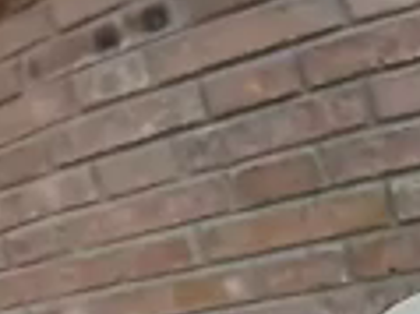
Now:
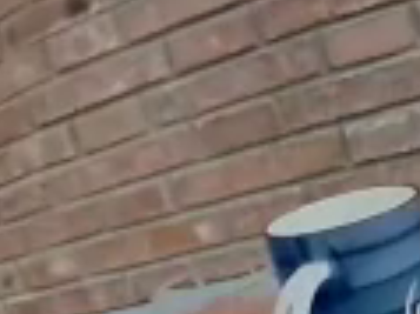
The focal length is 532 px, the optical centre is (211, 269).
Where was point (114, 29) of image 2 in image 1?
[145, 68]
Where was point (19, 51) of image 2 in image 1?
[41, 85]
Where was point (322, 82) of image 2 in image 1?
[369, 134]
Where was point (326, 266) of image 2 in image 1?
out of view
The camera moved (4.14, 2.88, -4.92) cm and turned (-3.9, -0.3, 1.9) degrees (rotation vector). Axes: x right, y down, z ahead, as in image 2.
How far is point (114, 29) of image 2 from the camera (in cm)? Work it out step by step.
Match in image 1: (145, 68)
Lens distortion: too large to triangulate
Estimated depth ≈ 67.0 cm
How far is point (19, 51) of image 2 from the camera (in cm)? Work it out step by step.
Match in image 1: (41, 85)
Lens distortion: too large to triangulate
Estimated depth ≈ 72.0 cm
